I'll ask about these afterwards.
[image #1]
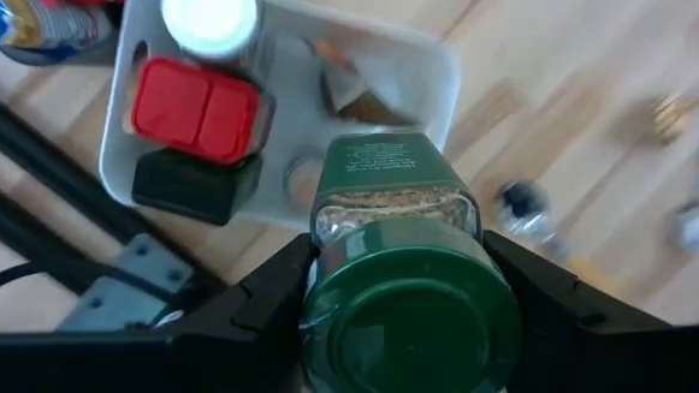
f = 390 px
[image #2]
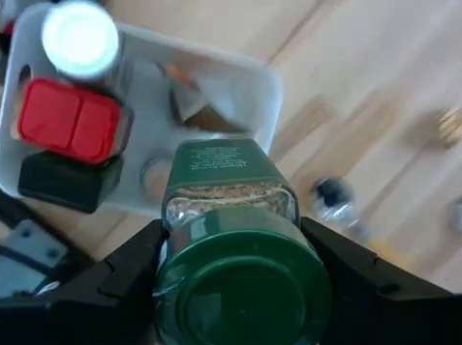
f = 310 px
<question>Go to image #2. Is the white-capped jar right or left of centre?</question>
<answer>left</answer>
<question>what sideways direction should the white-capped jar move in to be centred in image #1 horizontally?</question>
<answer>right</answer>
